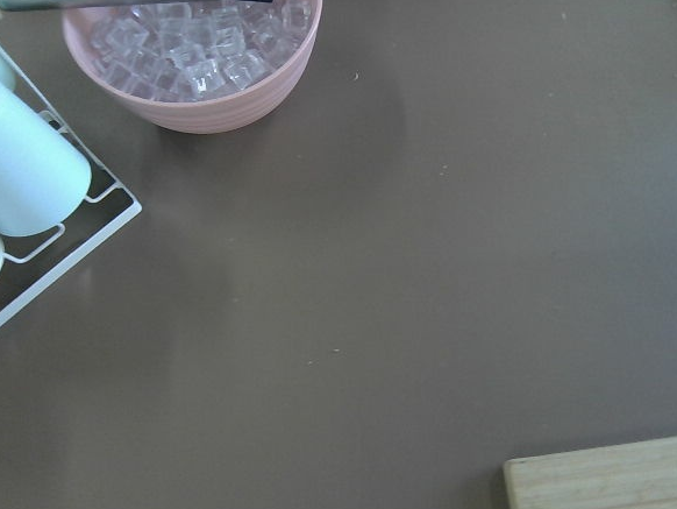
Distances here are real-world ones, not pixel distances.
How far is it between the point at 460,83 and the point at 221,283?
0.929 ft

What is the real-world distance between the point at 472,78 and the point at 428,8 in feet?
0.297

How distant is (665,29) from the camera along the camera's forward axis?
1.721 feet

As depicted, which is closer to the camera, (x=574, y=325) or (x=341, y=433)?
(x=341, y=433)

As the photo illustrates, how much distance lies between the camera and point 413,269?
0.439 metres

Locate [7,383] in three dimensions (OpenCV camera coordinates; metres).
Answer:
(-0.249, 0.097, 0.409)

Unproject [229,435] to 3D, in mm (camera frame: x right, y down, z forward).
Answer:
(-79, 132, 396)

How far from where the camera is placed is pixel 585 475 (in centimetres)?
37.1

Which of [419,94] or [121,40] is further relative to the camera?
[419,94]

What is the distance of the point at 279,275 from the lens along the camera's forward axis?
43.8cm

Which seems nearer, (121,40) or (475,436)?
(475,436)

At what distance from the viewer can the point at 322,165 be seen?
1.549 feet

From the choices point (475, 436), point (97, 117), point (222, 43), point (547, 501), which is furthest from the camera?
point (97, 117)

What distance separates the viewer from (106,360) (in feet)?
1.362

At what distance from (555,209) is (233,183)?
276 mm

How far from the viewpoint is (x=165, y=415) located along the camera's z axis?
1.315 ft

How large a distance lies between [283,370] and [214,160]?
19.4 centimetres

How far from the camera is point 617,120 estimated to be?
48.9cm

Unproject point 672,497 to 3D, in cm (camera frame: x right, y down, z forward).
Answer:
(23.5, 17.1, 37.3)

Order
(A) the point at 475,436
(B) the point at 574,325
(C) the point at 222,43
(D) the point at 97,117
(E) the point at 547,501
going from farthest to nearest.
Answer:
(D) the point at 97,117, (C) the point at 222,43, (B) the point at 574,325, (A) the point at 475,436, (E) the point at 547,501

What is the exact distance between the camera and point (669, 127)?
1.597 ft

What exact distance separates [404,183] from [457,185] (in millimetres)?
46

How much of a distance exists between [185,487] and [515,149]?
0.382m
